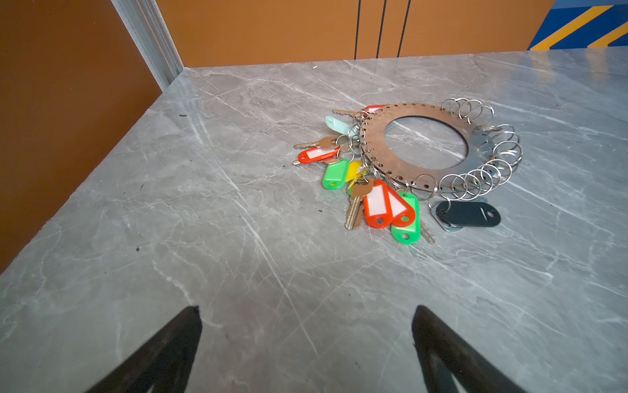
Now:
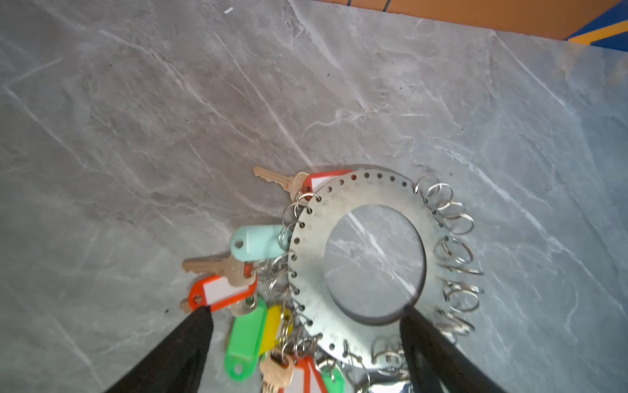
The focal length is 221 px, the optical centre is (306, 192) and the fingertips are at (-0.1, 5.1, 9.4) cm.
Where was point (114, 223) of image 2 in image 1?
[257, 133]
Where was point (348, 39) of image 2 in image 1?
[380, 67]
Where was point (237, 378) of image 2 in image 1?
[331, 188]
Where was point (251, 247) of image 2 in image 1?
[336, 124]
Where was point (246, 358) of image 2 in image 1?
[336, 180]
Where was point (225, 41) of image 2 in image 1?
[313, 75]
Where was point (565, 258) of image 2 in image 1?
[605, 137]
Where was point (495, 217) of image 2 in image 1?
[516, 120]
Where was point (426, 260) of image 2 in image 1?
[466, 140]
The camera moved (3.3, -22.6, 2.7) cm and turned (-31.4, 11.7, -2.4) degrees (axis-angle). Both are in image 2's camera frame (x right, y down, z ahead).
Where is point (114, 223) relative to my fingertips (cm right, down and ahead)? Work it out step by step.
Same point in image 1: (257, 133)
Lens distortion: small
Without the rotation = (257, 133) rotated by (31.4, -11.7, 2.4) degrees = (179, -61)
Disparity in y = -61 − 223 = -284 px
Pixels from centre = -61 − 192 = -253 px
Depth = (focal length × move down − pixels from centre × move ahead) ÷ disparity = (221 × (-22.6) − (-253) × 2.7) ÷ (-284) = (-4994.6 − (-683.1)) ÷ (-284) = -4311.5 ÷ (-284) = 15.2 cm
Right of the camera = (x − centre x) × depth ÷ focal length = (114 − 306) × 15.2 ÷ 221 = -13.2 cm
Down from the camera = (y − centre y) × depth ÷ focal length = (223 − 192) × 15.2 ÷ 221 = 2.1 cm
Offset = (right, down, depth) − fingertips = (-13.2, 2.1, 15.2) − (-0.1, 5.1, 9.4) = (-13.1, -3.0, 5.8) cm
If I closed now, would that point be between the fingertips? no
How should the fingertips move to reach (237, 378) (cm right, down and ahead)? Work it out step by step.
Same point in image 1: (331, 188)
Lens distortion: small
Without the rotation = (331, 188) rotated by (31.4, -11.7, 2.4) degrees = (288, 52)
Disparity in y = 52 − 378 = -326 px
Pixels from centre = 52 − 192 = -140 px
Depth = (focal length × move down − pixels from centre × move ahead) ÷ disparity = (221 × (-22.6) − (-140) × 2.7) ÷ (-326) = (-4994.6 − (-378)) ÷ (-326) = -4616.6 ÷ (-326) = 14.2 cm
Right of the camera ≈ -4.3 cm
Down from the camera ≈ 11.2 cm
Offset = (right, down, depth) − fingertips = (-4.3, 11.2, 14.2) − (-0.1, 5.1, 9.4) = (-4.2, 6.1, 4.8) cm
If I closed now, would that point be between the fingertips? no
